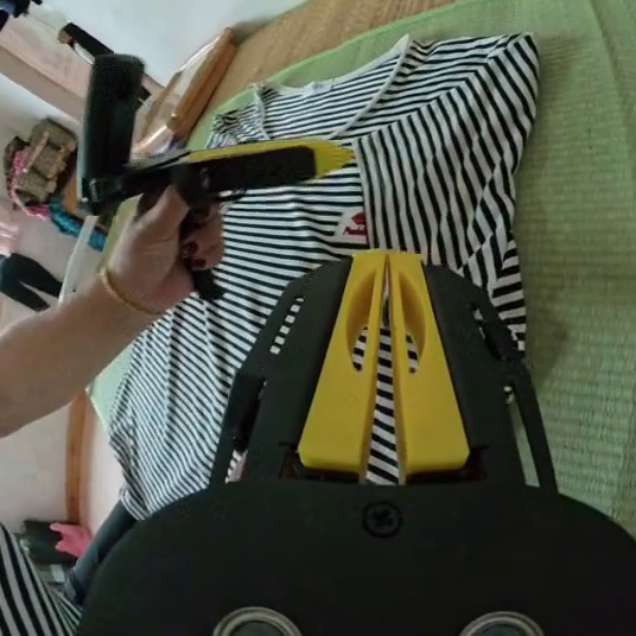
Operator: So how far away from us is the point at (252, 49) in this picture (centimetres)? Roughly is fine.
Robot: 75
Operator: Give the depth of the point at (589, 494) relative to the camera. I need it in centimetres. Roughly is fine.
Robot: 16
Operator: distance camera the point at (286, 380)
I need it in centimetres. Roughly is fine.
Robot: 8
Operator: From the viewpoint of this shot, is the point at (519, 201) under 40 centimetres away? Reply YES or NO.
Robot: YES
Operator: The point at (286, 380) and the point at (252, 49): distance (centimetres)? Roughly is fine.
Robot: 104
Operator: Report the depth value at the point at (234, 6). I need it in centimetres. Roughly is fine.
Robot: 72
